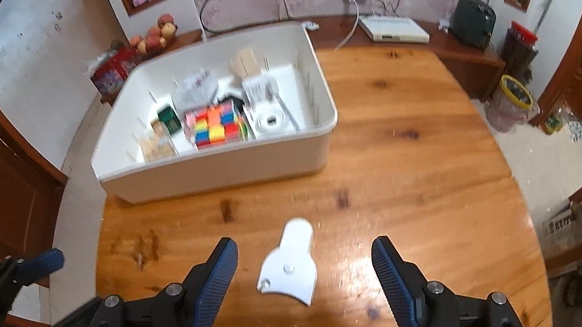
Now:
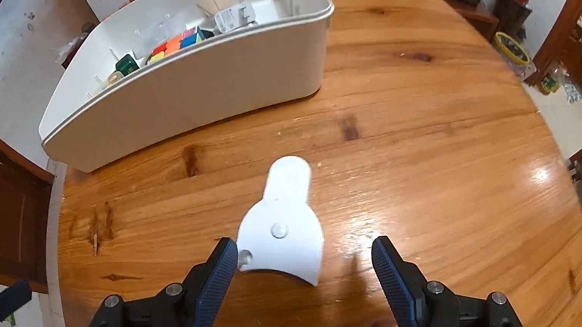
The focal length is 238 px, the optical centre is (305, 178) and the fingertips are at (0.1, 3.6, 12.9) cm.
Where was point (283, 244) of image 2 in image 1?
[290, 277]
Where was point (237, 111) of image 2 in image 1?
[262, 179]
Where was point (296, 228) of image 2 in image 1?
[299, 268]
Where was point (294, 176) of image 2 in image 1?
[301, 232]
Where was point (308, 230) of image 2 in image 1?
[307, 270]
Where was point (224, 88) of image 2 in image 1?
[255, 167]
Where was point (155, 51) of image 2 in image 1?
[198, 118]
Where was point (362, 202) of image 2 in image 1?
[345, 252]
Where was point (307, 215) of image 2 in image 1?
[307, 259]
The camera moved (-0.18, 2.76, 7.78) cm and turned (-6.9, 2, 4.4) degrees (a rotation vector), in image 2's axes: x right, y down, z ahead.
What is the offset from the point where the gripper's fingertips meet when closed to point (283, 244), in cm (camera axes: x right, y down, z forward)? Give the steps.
Match in image 1: (290, 277)
Lens distortion: small
Without the rotation = (290, 277) rotated by (6.9, -2, -4.4) degrees = (289, 246)
Disparity in x = 289 - 283 = 6 px, too small to triangulate
Depth: about 13.5 cm
Right of the camera = (x - centre x) * depth / focal length = (283 - 305) * 13.5 / 238 = -1.2 cm
Down from the camera = (y - centre y) * depth / focal length = (244 - 178) * 13.5 / 238 = 3.7 cm
Offset = (right, down, depth) - fingertips = (-1.2, 3.7, 13.5) - (0.1, 3.6, 12.9) = (-1.3, 0.1, 0.6) cm
Is that point where the fingertips would close? maybe
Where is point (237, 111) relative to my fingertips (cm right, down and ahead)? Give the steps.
Match in image 1: (262, 179)
Lens distortion: too large to triangulate
Depth: about 18.5 cm
Right of the camera: about -5.7 cm
Down from the camera: about -5.5 cm
Offset = (right, down, depth) - fingertips = (-5.7, -5.5, 18.5) - (0.1, 3.6, 12.9) = (-5.8, -9.1, 5.6) cm
Is that point where the fingertips would close? no
